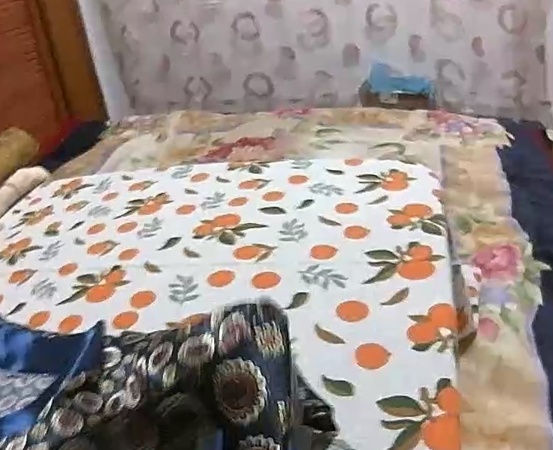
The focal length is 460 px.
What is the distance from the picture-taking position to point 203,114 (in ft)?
5.362

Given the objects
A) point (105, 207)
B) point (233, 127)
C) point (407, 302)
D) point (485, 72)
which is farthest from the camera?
point (485, 72)

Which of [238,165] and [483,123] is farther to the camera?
[483,123]

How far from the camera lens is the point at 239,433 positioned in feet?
0.350

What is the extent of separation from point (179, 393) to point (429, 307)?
20.7cm

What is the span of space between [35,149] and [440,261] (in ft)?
1.855

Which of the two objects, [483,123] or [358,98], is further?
[358,98]

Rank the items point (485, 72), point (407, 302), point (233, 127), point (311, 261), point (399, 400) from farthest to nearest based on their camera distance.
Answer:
point (485, 72) > point (233, 127) > point (311, 261) > point (407, 302) > point (399, 400)

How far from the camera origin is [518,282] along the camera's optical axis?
0.698 meters

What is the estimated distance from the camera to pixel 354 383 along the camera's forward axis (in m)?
0.238

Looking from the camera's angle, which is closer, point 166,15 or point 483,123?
point 483,123

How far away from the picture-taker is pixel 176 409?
117 mm

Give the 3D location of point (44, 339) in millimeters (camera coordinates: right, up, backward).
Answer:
(-156, -72, -274)

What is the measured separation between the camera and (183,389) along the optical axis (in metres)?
0.116

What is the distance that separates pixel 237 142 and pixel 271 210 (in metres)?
1.025

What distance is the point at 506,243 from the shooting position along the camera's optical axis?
791 millimetres

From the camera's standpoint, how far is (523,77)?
1845mm

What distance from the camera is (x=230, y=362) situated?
0.112m

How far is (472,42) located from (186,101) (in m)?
1.463

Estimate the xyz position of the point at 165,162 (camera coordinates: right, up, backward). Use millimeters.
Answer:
(-333, 196, -1368)

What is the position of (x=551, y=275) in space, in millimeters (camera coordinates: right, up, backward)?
(477, -64, -696)

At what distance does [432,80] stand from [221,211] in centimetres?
188.9

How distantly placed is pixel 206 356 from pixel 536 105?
2254 millimetres
